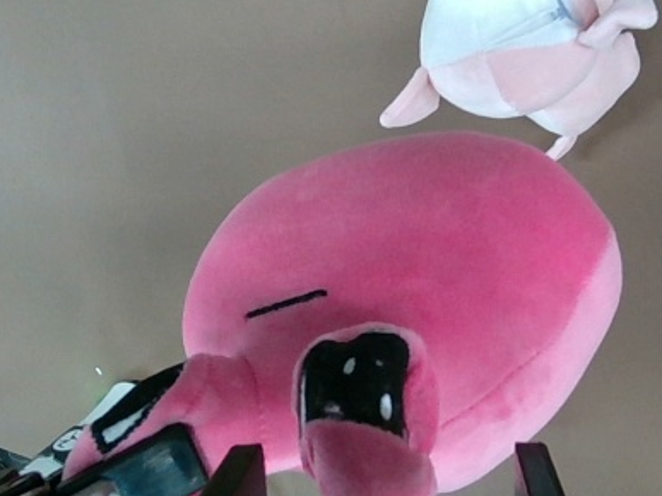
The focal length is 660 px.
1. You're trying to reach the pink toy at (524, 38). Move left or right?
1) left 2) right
2
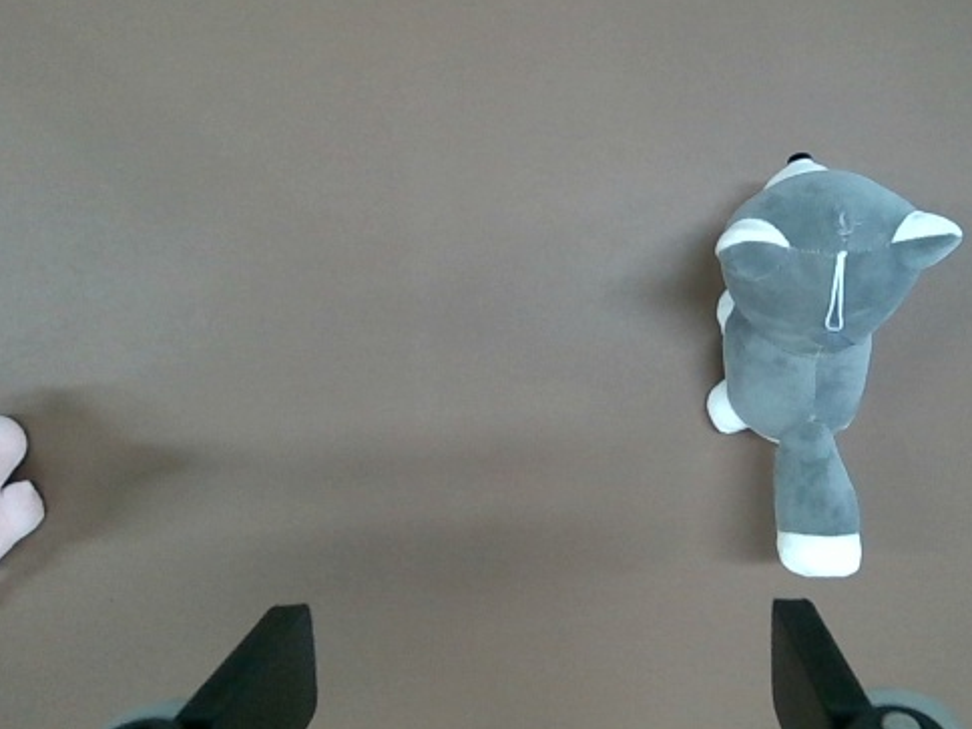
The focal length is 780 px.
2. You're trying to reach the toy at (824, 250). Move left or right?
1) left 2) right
2
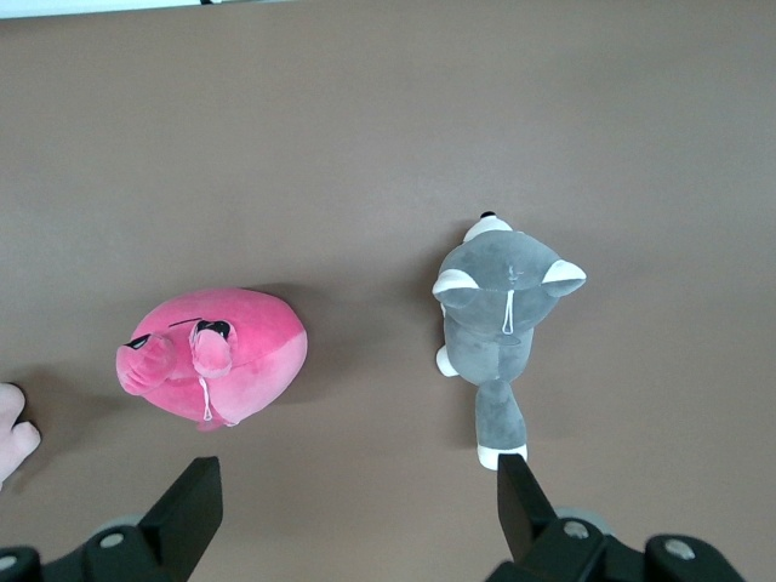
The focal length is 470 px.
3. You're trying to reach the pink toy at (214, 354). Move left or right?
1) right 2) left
2
